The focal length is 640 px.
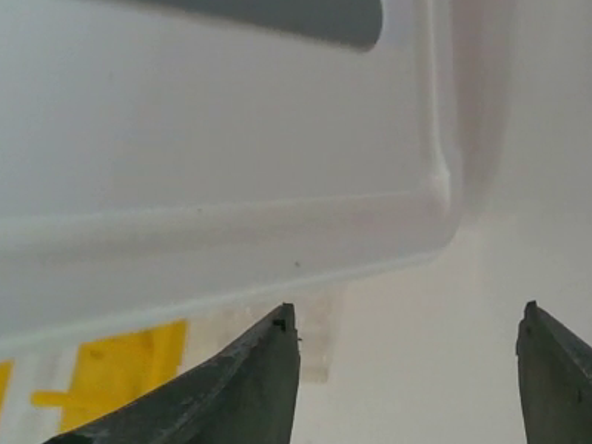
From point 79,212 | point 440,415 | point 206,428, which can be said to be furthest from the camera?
point 440,415

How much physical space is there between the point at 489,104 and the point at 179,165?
0.681 feet

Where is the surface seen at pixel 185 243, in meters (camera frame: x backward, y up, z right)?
(-0.203, -0.007, -0.032)

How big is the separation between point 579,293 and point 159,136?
0.675 ft

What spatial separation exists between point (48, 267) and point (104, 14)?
0.068m

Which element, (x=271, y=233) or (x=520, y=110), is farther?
(x=520, y=110)

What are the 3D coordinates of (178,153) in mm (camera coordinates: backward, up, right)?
(-201, 20, -34)

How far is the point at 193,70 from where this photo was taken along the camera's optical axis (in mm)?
202

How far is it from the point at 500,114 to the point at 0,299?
0.861 ft

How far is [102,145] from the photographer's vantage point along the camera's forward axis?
186 mm

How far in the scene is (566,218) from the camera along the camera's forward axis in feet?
0.994

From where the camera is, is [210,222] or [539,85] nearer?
[210,222]

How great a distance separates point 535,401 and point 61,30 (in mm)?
146

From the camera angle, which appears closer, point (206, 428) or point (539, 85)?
point (206, 428)

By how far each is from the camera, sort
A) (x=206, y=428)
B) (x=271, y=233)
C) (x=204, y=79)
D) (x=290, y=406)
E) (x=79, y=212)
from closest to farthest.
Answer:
1. (x=206, y=428)
2. (x=290, y=406)
3. (x=79, y=212)
4. (x=204, y=79)
5. (x=271, y=233)

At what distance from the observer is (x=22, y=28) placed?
0.561 ft

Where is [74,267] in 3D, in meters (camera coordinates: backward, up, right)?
(-0.181, -0.012, -0.057)

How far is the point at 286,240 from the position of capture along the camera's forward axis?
23.0 cm

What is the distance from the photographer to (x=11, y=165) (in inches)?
6.73

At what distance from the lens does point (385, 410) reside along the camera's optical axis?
12.86 inches

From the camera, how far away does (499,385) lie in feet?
0.974

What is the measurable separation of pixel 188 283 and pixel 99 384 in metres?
0.222

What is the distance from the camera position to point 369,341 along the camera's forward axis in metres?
0.343
